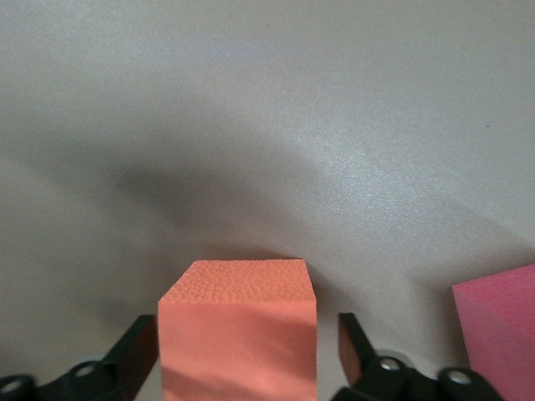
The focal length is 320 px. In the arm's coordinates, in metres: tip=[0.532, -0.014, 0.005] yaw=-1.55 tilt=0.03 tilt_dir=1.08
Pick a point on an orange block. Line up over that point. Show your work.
Orange block: pixel (238, 321)
Spot straight below the gripper: (248, 319)
Offset right in the image ≈ 0.001 m
Offset up in the image ≈ 0.023 m
Image right, in the arm's axes = (cos(yaw), sin(yaw)) = (cos(-1.55), sin(-1.55)) = (0.021, -1.000)
Image up, in the arm's axes = (-sin(yaw), cos(yaw)) = (1.000, 0.021)
Move = offset right × image right + offset up × image up = 0.001 × (0.021, -1.000) + 0.023 × (1.000, 0.021) = (0.023, -0.001) m
New position = tip + move = (0.532, -0.014) + (0.023, -0.001) = (0.555, -0.015) m
Distance to move = √(0.023² + (-0.001)²) = 0.023 m
Already lined up (within 0.02 m)? 0.023 ≥ 0.02, so no
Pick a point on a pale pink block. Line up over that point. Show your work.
Pale pink block: pixel (495, 304)
Spot straight below the gripper: (248, 319)
Offset right in the image ≈ 0.108 m
Offset up in the image ≈ 0.018 m
Image right, in the arm's axes = (cos(yaw), sin(yaw)) = (cos(-1.55), sin(-1.55)) = (0.021, -1.000)
Image up, in the arm's axes = (-sin(yaw), cos(yaw)) = (1.000, 0.021)
Move = offset right × image right + offset up × image up = 0.108 × (0.021, -1.000) + 0.018 × (1.000, 0.021) = (0.020, -0.108) m
New position = tip + move = (0.532, -0.014) + (0.020, -0.108) = (0.552, -0.122) m
Distance to move = √(0.020² + (-0.108)²) = 0.110 m
Already lined up (within 0.02 m)? 0.110 ≥ 0.02, so no
